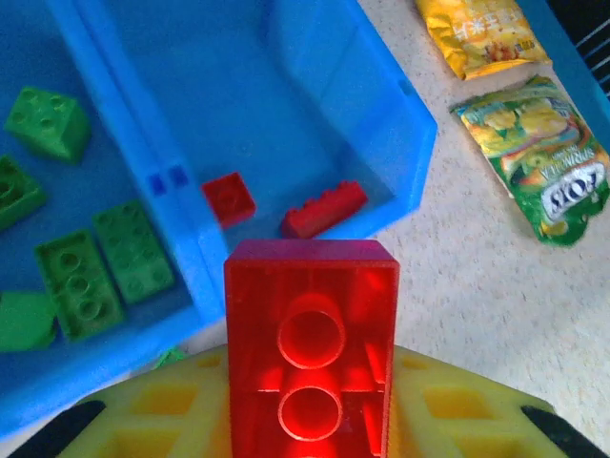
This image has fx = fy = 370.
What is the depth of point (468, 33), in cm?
38.7
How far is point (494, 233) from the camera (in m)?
0.35
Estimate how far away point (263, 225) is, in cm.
28.7
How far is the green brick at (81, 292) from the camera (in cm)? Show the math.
Actual size ≈ 6.3 cm
Endpoints: (62, 238), (96, 332)
Size in the image = √((96 - 62)² + (332 - 238)²) = 100 px
Distance = focal length × actual size / size in the image = 370 × 6.3 / 100 = 23.3 cm
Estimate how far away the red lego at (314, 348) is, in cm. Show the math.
Actual size ≈ 3.1 cm
Endpoints: (229, 348), (393, 348)
Size in the image = 393 - 229 = 164 px
Distance = focal length × actual size / size in the image = 370 × 3.1 / 164 = 7.0 cm
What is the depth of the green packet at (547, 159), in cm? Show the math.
Actual size ≈ 15.3 cm
Endpoints: (500, 91), (587, 217)
Size in the image = √((587 - 500)² + (217 - 91)²) = 153 px
Distance = focal length × actual size / size in the image = 370 × 15.3 / 153 = 37.0 cm
